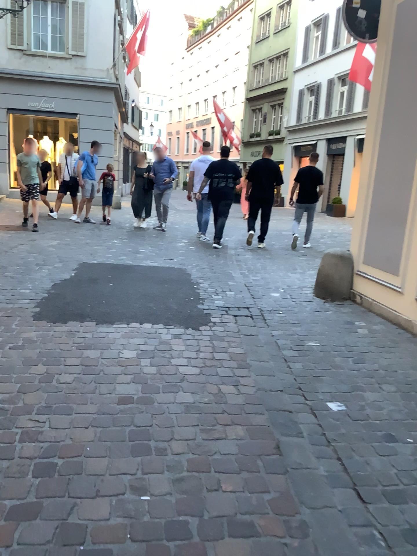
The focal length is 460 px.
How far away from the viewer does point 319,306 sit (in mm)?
4363

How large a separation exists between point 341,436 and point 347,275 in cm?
264

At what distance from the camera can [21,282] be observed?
14.8ft

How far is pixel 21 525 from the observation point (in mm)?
1524

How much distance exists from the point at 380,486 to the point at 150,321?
218cm

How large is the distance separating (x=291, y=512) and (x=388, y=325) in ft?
8.22

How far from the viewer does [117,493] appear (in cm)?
172

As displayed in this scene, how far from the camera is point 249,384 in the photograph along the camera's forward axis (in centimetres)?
273

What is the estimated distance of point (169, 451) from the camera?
2.00m

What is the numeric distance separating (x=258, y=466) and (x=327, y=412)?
2.19 ft

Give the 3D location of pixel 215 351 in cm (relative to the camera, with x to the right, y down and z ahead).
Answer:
(5, 55, 318)

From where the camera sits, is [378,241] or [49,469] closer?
[49,469]

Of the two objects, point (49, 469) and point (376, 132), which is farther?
point (376, 132)

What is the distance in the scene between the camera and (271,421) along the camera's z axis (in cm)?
235

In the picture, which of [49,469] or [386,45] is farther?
[386,45]

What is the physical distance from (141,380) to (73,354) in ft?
1.81

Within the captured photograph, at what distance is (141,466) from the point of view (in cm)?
188

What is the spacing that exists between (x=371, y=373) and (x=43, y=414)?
1.96m

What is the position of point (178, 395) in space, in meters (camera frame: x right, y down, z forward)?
(-0.16, 0.67, 2.51)

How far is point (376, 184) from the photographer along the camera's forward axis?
4.20 metres

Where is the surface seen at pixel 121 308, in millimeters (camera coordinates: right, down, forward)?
(-725, 308, 3914)
